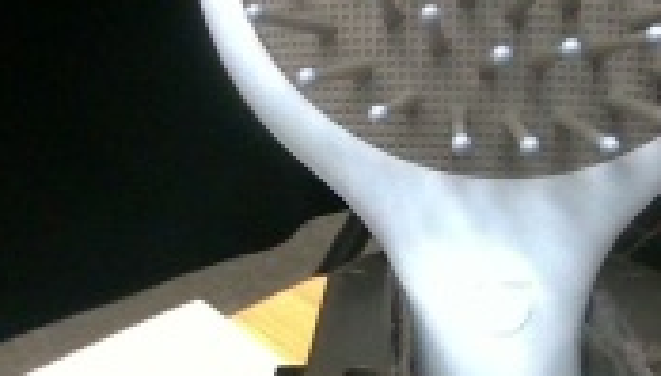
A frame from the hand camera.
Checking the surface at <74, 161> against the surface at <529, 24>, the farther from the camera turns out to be the surface at <74, 161>.
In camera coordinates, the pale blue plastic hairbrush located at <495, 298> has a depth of 8.8 centimetres.
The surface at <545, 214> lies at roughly 8.8 centimetres from the camera.
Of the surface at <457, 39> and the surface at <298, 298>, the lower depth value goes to the surface at <457, 39>.
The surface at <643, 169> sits 8.8 centimetres from the camera.
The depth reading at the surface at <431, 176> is 8.9 centimetres.
